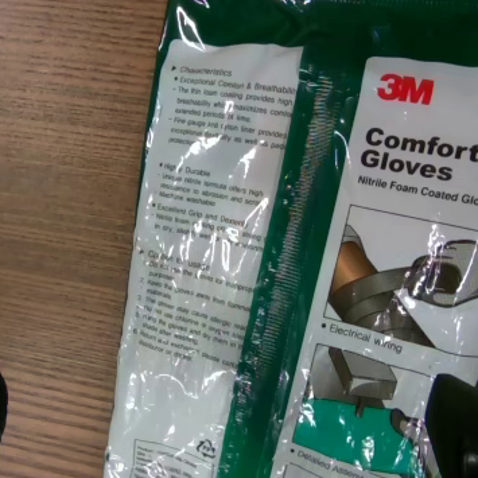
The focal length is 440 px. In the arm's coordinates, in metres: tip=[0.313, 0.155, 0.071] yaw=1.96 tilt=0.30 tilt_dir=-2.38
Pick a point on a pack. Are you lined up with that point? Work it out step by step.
Pack: at (221, 236)
Going straight down, the gripper lands at: (236, 305)
Gap right in the picture ≈ -0.006 m
Gap up in the picture ≈ 0.025 m
Picture right, in the arm's axes = (cos(yaw), sin(yaw)) = (cos(1.96), sin(1.96)) = (-0.379, 0.925)
Picture up, in the arm's axes = (-sin(yaw), cos(yaw)) = (-0.925, -0.379)
Move = gap right × picture right + gap up × picture up = -0.006 × (-0.379, 0.925) + 0.025 × (-0.925, -0.379) = (-0.021, -0.015) m
New position = tip + move = (0.313, 0.155) + (-0.021, -0.015) = (0.292, 0.140) m
Distance to move = √((-0.021)² + (-0.015)²) = 0.026 m
Lined up (within 0.02 m)? 0.026 ≥ 0.02, so no
